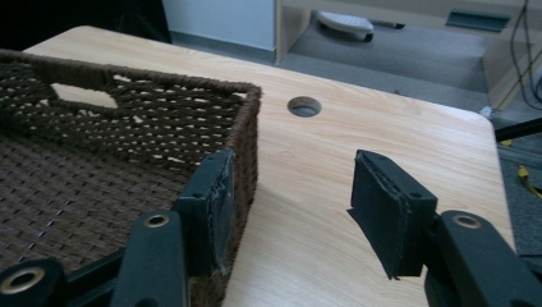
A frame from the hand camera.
farther from camera: the spot at pixel (377, 97) than the spot at pixel (88, 192)? Return a boolean.
true
So how far away from us is the spot at pixel (432, 37) in this picture (m)?
1.857
Estimate the real-world distance between the spot at pixel (432, 37) and the spot at pixel (187, 27). [m]
1.618
How far from the camera would you say the spot at pixel (422, 223) is (m)?
0.071
Report the depth value at the spot at pixel (279, 147). [m]
0.348
Let me know the depth of the spot at pixel (187, 27). [m]
1.715
Please compute the straight-line distance between the spot at pixel (279, 147) and the spot at pixel (377, 97). [m]
0.184
